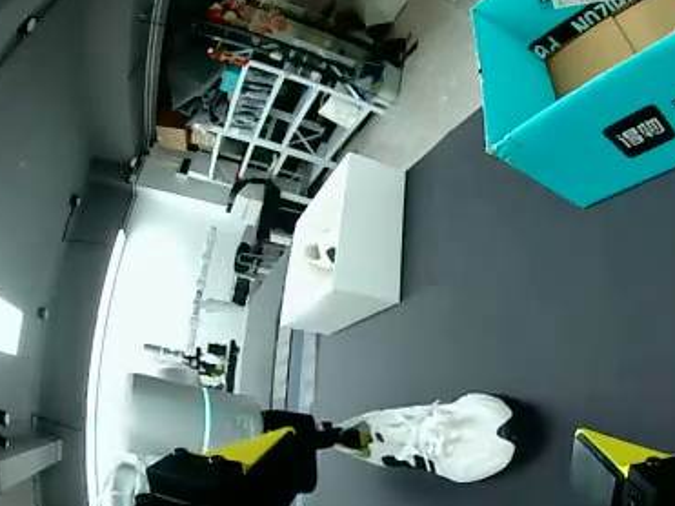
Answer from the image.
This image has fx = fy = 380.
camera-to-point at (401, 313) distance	0.702 meters
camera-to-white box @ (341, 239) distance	0.707 meters
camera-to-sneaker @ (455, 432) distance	0.375 meters
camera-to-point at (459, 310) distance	0.546 meters
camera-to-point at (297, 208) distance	4.284 meters
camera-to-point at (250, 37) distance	2.914 meters
